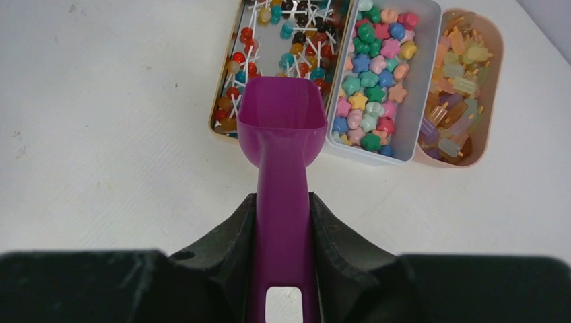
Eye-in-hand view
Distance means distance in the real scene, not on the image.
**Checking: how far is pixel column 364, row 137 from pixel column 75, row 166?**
32.2 centimetres.

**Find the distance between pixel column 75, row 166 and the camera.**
30.8 centimetres.

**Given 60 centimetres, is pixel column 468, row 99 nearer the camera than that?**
Yes.

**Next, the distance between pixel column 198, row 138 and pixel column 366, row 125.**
19.9 centimetres.

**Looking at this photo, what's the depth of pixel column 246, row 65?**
33.0 centimetres.

